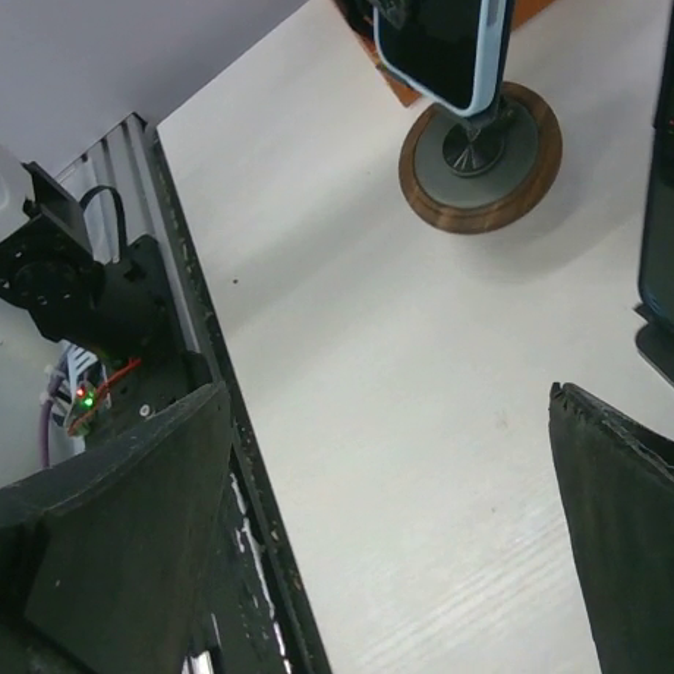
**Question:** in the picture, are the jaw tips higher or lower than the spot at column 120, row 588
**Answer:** higher

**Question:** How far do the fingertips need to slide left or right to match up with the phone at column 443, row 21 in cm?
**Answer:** 2.1 cm to the right

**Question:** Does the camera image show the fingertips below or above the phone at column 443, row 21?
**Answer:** below

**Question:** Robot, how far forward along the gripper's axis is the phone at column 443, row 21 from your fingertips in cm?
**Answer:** 18.4 cm

